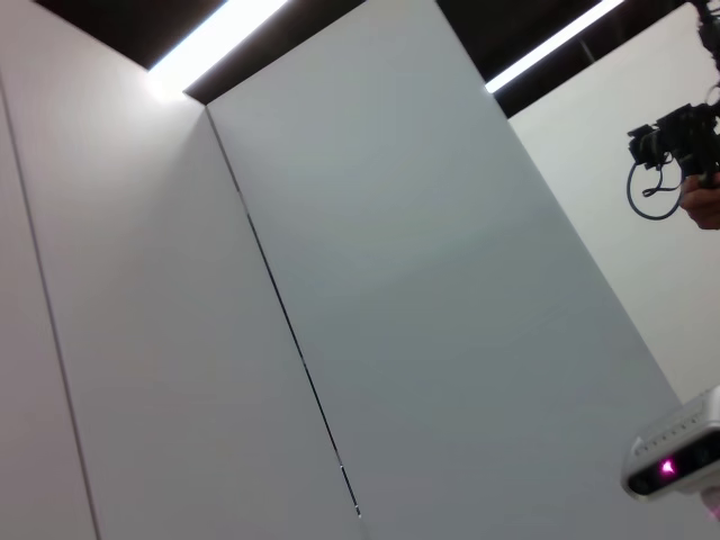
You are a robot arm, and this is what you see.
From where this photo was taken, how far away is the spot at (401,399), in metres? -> 0.903 m, roughly.
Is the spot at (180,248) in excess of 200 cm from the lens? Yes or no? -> No.
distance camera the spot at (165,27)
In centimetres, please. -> The spot at (165,27) sits about 358.7 cm away.
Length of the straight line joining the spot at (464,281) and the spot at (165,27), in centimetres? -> Looks like 317.1 cm.
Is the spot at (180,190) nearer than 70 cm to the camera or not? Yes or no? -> No.
